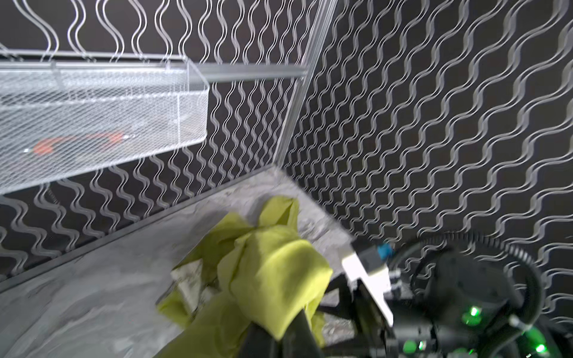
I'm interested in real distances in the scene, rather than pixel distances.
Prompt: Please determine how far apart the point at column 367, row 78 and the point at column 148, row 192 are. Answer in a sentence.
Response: The segment joining the point at column 367, row 78 and the point at column 148, row 192 has a length of 70 cm.

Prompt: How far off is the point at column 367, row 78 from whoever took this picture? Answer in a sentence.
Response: The point at column 367, row 78 has a depth from the camera of 59 cm.

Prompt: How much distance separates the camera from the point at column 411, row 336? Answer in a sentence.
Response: Measured from the camera, the point at column 411, row 336 is 24 cm away.

